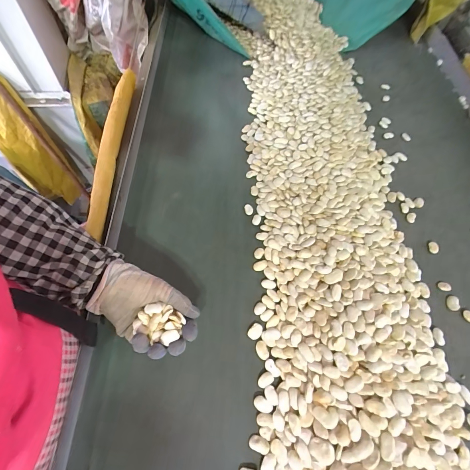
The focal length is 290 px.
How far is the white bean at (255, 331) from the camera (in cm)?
42.8
